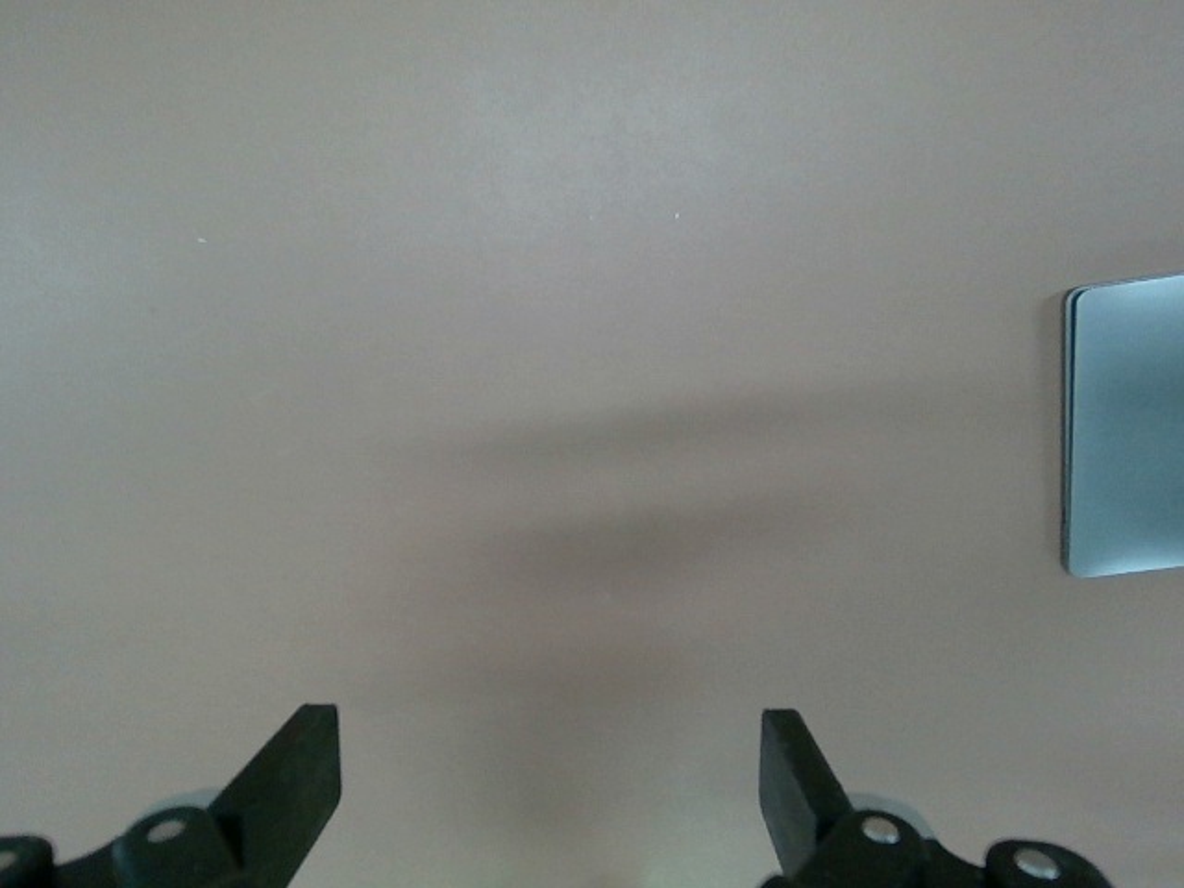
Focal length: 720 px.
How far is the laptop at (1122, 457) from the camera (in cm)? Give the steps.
Physical size ≈ 20.9 cm
Opposite edges: (1122, 282), (1122, 574)
Size in pixels = 574 − 282 = 292 px
Depth = focal length × physical size ÷ size in pixels = 720 × 20.9 ÷ 292 = 51.5 cm
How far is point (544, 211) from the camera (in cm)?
47.9
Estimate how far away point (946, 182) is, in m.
0.463
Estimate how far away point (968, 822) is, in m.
0.577
